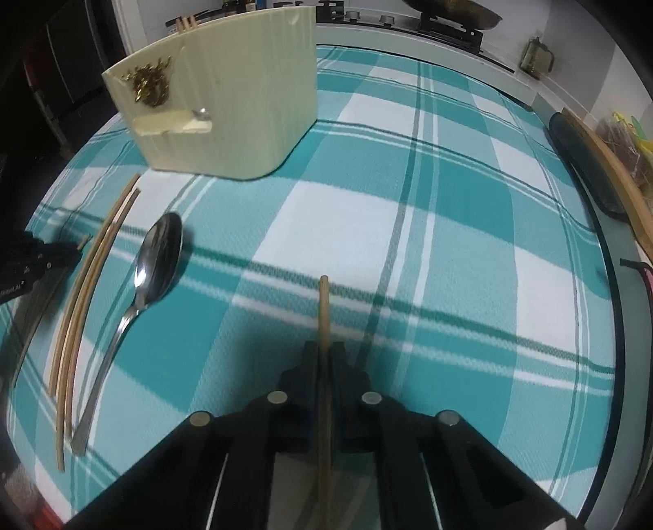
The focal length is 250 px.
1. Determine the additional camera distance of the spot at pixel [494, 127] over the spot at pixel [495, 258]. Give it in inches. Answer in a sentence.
The distance from the camera to the spot at pixel [494, 127] minus the distance to the spot at pixel [495, 258] comes out to 3.3 inches.
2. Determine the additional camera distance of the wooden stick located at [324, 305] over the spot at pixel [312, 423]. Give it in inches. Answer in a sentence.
The distance from the camera to the wooden stick located at [324, 305] minus the distance to the spot at pixel [312, 423] comes out to 2.4 inches.
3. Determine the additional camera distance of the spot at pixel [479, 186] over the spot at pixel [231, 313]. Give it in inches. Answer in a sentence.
The distance from the camera to the spot at pixel [479, 186] minus the distance to the spot at pixel [231, 313] comes out to 1.6 inches.
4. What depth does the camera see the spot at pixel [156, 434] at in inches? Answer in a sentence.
The z-distance from the camera to the spot at pixel [156, 434] is 4.0 inches.
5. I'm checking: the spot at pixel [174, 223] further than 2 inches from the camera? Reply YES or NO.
YES
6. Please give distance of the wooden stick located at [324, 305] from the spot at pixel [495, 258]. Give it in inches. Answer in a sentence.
The direct distance between the wooden stick located at [324, 305] and the spot at pixel [495, 258] works out to 5.0 inches.
